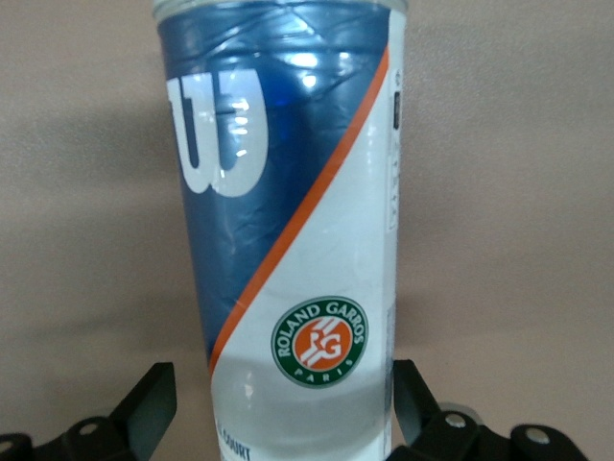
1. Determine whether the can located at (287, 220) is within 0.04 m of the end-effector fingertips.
No
